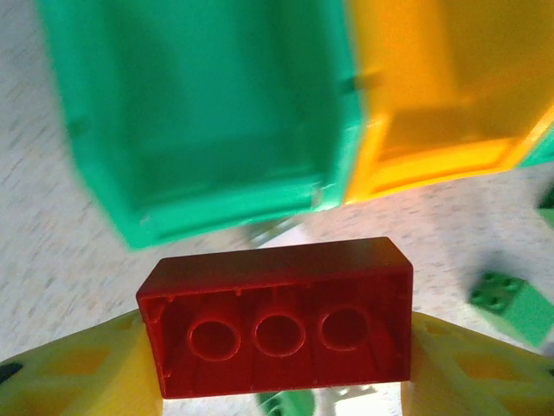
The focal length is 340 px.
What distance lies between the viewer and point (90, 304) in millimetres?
201

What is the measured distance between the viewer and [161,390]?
80 millimetres

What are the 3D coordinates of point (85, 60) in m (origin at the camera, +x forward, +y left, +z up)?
(0.129, 0.074, 0.057)

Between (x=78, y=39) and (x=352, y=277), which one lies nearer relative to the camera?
(x=352, y=277)

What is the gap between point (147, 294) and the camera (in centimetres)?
7.5

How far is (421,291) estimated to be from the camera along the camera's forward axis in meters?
0.243

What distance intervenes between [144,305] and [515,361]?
0.079m

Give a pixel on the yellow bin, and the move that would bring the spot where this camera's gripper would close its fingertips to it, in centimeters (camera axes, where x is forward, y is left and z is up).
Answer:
(433, 164), offset (10.2, -9.0, 5.9)

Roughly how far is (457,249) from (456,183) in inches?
1.91

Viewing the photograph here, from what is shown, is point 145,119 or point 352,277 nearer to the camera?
point 352,277

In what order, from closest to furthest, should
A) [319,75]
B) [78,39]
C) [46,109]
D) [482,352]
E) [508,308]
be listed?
[482,352]
[78,39]
[319,75]
[46,109]
[508,308]

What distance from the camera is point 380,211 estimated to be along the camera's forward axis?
0.771ft

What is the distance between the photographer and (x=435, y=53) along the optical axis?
0.234 meters

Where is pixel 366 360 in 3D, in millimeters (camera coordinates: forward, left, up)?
(80, -22, -37)

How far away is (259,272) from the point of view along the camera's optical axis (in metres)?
0.079

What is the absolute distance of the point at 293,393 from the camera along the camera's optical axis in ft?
0.664

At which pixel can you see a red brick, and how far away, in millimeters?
[277, 316], 81 millimeters

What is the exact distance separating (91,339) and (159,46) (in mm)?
182
